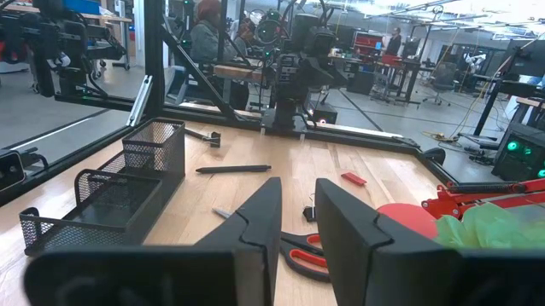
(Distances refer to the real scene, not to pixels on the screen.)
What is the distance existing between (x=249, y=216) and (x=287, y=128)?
68.2cm

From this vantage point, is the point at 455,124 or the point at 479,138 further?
the point at 455,124

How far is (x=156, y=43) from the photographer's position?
70.7 cm

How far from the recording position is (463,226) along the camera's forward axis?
0.176 m

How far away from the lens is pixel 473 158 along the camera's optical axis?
3.570m

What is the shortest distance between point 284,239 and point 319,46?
0.415 m

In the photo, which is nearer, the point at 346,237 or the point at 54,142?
the point at 346,237

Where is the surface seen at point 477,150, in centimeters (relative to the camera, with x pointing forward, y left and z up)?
(357.8, -270.2, 3.4)

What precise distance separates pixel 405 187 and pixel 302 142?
0.275m

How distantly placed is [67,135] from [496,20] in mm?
5121

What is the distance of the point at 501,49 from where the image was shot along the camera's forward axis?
3.639 metres

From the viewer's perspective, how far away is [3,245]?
0.952 feet

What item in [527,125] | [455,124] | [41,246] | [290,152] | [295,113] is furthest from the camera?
[455,124]

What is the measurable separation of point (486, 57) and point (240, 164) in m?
4.640

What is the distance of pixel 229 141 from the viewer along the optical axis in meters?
0.672

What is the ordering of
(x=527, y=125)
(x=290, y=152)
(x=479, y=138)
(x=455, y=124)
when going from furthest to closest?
(x=455, y=124) → (x=479, y=138) → (x=527, y=125) → (x=290, y=152)

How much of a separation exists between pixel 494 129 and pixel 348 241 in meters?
4.908

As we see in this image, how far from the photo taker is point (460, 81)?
4.036m

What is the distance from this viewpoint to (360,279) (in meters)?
0.067

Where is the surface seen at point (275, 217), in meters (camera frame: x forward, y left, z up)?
(0.076, -0.001, -0.018)

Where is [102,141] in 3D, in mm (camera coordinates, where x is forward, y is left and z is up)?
(558, 349, 23)

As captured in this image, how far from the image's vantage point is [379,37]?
153.45 inches

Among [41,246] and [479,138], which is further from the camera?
[479,138]
